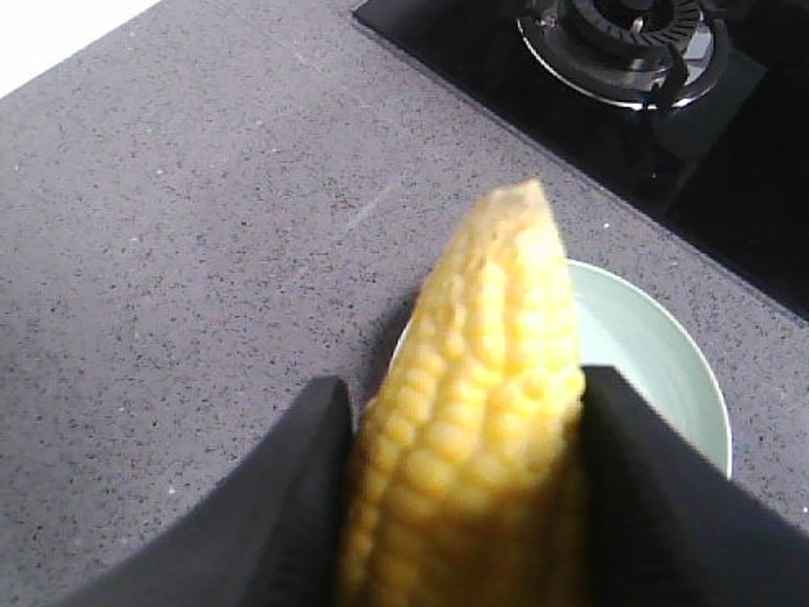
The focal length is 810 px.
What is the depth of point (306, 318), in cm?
49.0
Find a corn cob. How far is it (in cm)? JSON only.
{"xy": [462, 560], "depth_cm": 9.9}
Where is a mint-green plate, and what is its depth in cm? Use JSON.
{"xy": [630, 334], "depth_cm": 51.0}
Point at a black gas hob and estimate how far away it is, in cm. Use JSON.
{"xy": [729, 38], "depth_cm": 68.2}
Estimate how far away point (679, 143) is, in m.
0.620
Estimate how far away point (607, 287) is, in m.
0.514
